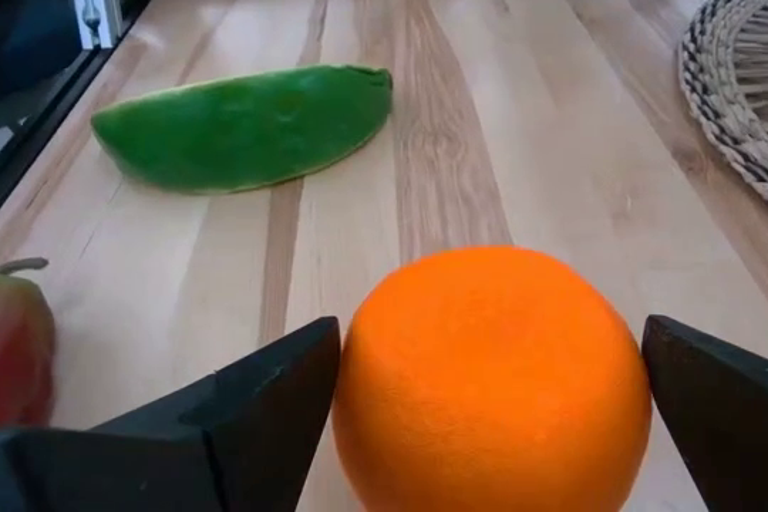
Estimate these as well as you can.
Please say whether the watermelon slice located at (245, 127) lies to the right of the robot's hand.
No
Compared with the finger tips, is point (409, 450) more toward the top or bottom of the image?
Bottom
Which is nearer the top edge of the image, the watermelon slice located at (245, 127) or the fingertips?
The watermelon slice located at (245, 127)
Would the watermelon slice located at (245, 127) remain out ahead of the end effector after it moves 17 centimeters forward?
No
